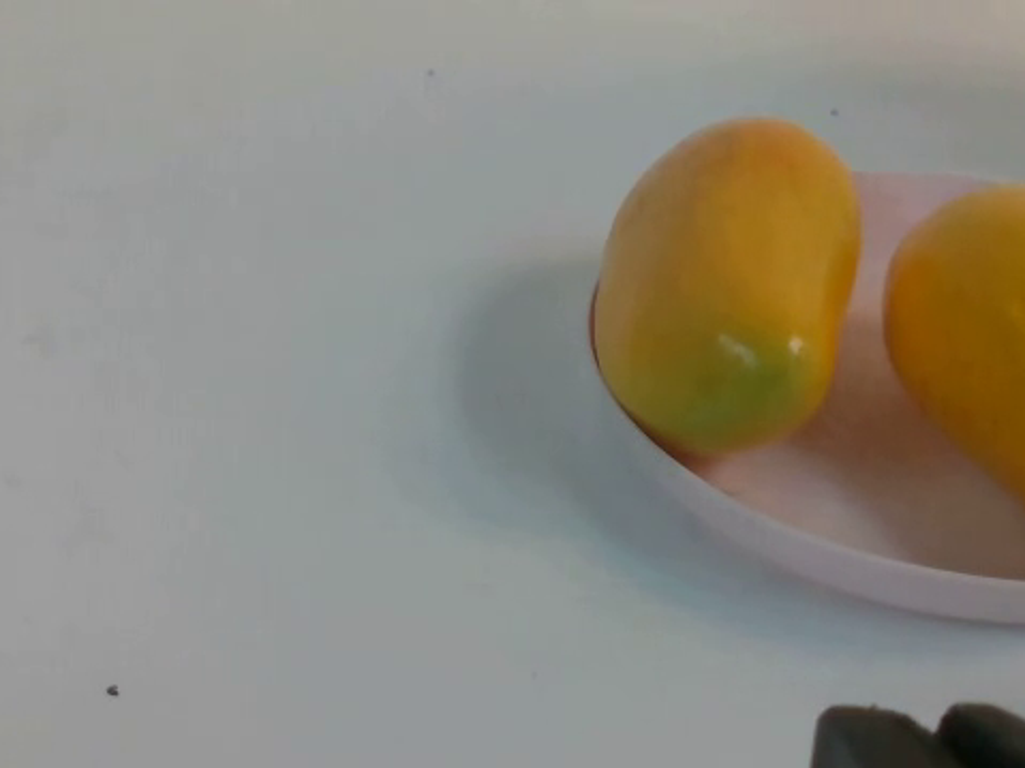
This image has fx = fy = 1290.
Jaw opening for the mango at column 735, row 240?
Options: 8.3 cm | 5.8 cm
5.8 cm
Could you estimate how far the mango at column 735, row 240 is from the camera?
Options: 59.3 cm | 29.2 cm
29.2 cm
